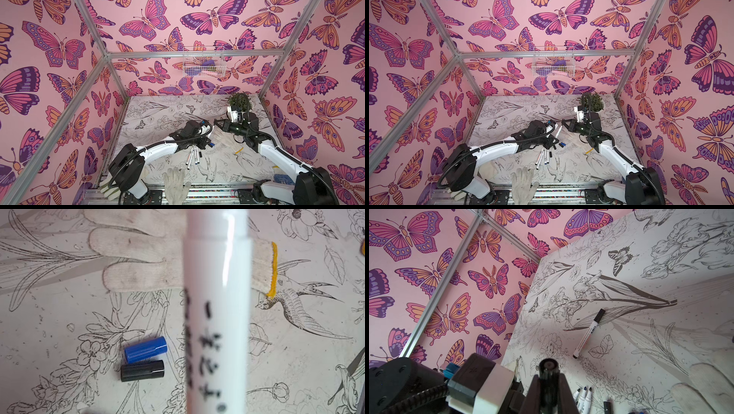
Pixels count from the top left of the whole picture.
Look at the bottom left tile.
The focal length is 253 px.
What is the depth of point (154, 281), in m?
0.242
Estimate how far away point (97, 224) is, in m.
0.241
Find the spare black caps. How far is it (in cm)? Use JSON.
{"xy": [142, 371], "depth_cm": 20.5}
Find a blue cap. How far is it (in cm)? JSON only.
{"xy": [144, 348], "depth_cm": 21.1}
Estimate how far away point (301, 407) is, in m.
0.271
